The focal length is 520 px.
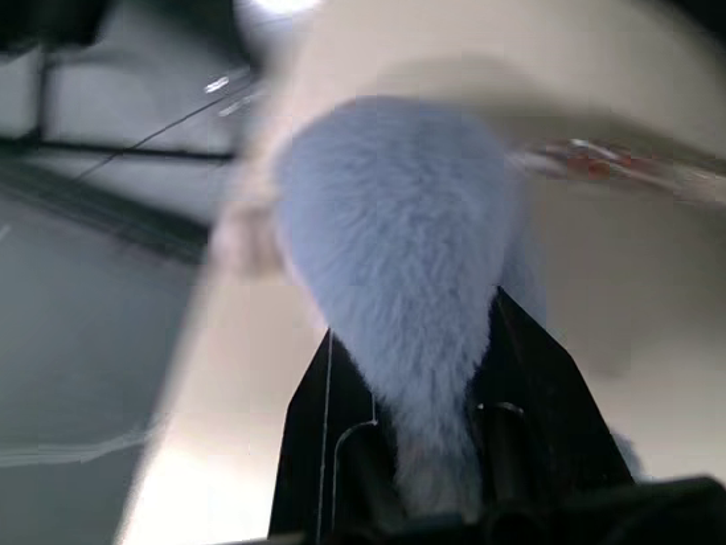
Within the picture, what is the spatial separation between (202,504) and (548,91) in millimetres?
148

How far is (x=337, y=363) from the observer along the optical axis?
0.231 feet

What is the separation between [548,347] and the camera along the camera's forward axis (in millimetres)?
69

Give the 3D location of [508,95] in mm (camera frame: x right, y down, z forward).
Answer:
(34, -41, 120)

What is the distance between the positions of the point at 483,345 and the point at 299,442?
26mm

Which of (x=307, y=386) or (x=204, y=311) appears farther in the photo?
(x=204, y=311)

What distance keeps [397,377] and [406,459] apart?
0.010m

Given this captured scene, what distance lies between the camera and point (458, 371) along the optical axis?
66 millimetres

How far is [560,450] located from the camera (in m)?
0.059

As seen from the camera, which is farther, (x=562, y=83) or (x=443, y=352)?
(x=562, y=83)

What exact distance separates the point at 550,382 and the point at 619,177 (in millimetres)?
77

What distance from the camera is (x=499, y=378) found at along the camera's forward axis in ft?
0.218

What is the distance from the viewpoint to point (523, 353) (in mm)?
68

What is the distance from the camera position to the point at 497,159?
80 mm

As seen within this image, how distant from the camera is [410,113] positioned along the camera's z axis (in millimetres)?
80

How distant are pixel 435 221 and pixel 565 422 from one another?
0.096 ft

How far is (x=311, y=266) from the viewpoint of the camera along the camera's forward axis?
72 mm

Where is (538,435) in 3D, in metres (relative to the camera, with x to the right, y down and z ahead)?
(0.021, 0.019, 0.061)

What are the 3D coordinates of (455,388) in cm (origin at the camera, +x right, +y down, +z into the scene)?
(1.2, 1.5, 6.6)

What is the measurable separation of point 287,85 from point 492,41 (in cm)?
4.8

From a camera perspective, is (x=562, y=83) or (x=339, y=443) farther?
(x=562, y=83)
